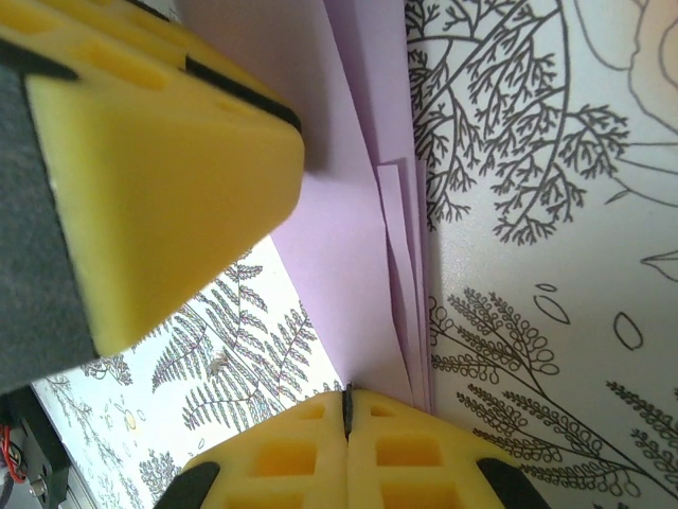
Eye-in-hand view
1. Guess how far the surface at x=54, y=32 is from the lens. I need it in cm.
4.7 cm
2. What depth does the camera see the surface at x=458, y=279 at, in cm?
7.4 cm
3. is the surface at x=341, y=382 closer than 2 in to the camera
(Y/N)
N
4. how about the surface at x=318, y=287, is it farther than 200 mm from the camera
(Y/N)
N
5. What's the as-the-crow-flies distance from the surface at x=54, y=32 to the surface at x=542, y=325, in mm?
77 mm
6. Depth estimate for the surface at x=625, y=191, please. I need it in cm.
5.6 cm
